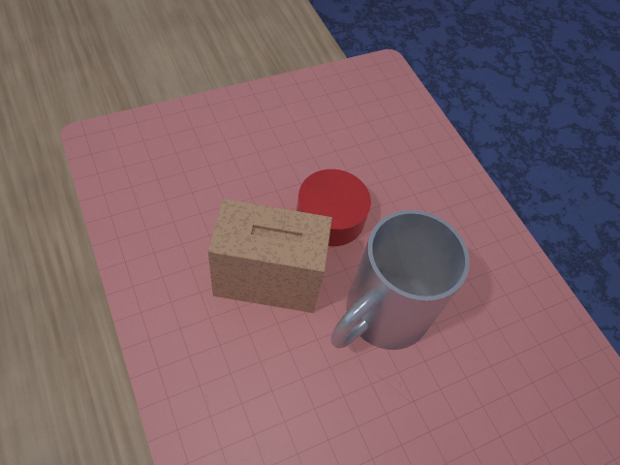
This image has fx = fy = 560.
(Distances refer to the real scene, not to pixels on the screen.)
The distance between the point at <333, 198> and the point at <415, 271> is 0.090 metres.
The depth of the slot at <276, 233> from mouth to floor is 0.004 metres.
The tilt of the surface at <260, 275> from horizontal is 90 degrees.
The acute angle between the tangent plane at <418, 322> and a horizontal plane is 90 degrees.
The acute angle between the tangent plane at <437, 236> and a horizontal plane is 90 degrees.
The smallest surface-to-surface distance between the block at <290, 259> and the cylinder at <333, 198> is 0.018 metres.
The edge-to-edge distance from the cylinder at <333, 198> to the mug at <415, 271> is 0.032 metres.
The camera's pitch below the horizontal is 58 degrees.
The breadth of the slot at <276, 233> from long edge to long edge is 0.008 metres.
